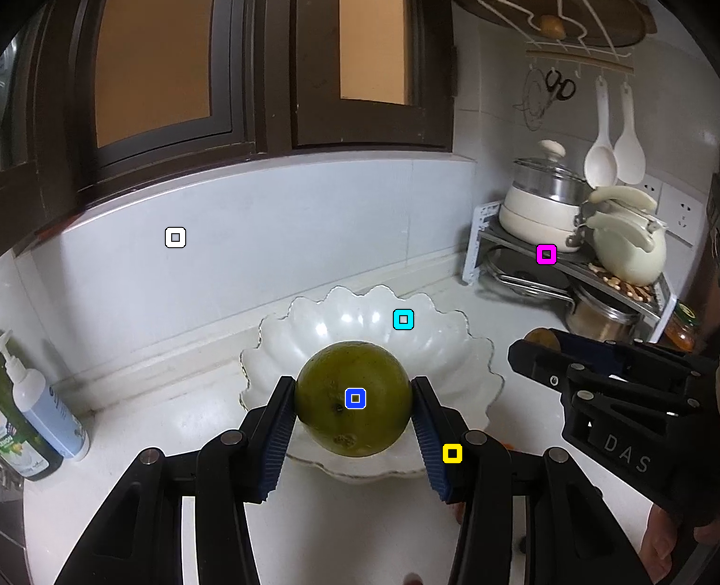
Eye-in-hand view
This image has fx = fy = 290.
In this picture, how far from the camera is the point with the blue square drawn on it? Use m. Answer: 0.095 metres.
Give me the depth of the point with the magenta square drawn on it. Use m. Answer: 0.407 metres.
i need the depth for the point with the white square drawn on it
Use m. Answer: 0.285 metres.
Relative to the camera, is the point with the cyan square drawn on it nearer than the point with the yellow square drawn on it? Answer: No.
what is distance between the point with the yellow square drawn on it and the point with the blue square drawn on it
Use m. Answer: 0.039 metres.
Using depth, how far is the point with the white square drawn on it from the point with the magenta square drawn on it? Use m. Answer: 0.537 metres.
